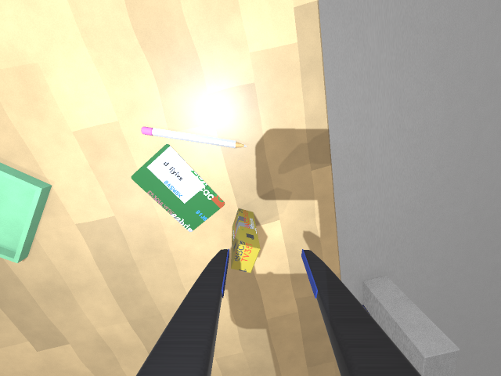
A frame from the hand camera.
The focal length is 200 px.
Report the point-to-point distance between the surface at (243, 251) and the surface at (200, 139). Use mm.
110
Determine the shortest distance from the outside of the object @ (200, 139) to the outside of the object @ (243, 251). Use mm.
66
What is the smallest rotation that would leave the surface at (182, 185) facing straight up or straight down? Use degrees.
0
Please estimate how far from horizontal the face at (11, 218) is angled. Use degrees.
0
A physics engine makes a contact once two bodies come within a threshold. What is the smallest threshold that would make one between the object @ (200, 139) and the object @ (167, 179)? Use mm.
7
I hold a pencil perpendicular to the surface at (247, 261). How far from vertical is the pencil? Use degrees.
0
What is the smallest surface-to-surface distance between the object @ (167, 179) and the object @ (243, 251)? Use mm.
16
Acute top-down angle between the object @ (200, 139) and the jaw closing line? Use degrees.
9
